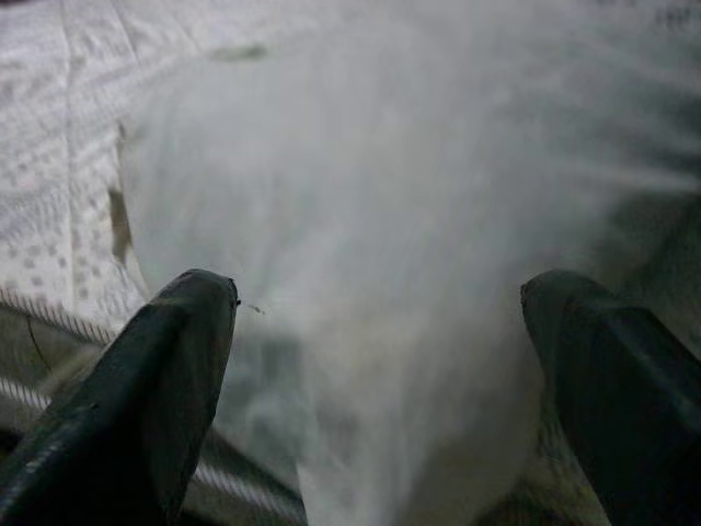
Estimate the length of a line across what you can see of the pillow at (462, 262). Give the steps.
Real span ~ 27.0 cm
Endpoints: (138, 262), (641, 262)
Span in pixels = 641 - 138 = 503 px
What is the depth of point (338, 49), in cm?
26.1
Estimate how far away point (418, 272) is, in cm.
16.0
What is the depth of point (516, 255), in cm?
16.2
